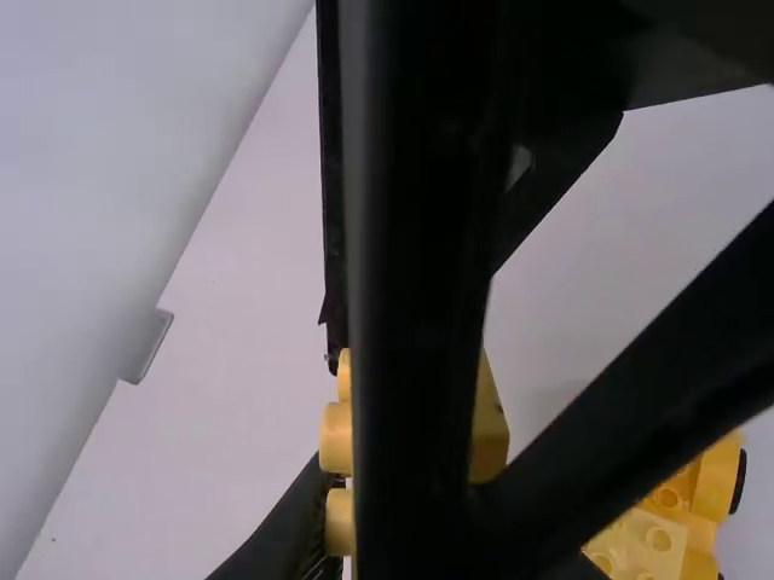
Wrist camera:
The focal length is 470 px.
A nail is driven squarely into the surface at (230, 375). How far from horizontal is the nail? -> 90°.
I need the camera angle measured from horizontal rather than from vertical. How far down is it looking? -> 53°.
